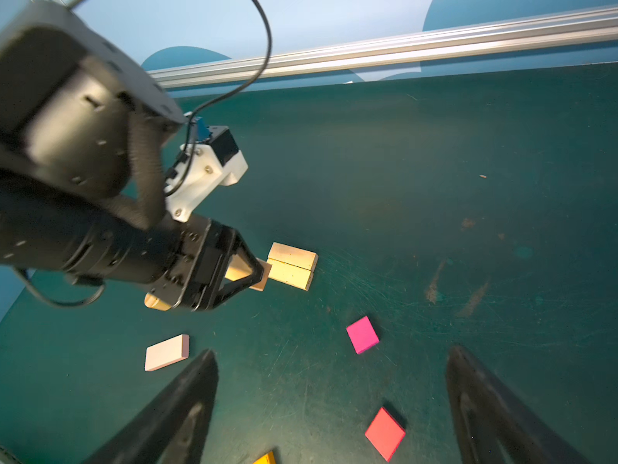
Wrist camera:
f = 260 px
Is the gap between the camera and the magenta cube at column 362, row 333 smaller than 10 centimeters? Format: JSON
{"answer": false}

the camera and the spot at column 362, row 86 less than 70 centimeters apart? Format: JSON
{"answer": true}

Determine whether the spot at column 148, row 128 is positioned farther from the camera than the spot at column 558, row 429. Format: JSON
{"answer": false}

